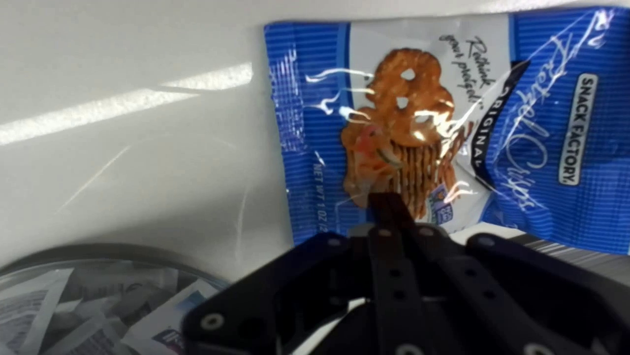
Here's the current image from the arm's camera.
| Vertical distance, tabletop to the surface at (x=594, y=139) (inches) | 1.3 |
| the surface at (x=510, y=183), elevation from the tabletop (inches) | 0.8 |
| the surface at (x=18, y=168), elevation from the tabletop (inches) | 0.0 |
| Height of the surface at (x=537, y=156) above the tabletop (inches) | 0.9 |
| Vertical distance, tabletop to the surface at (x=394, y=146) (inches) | 0.7 |
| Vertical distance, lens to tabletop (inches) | 7.1 |
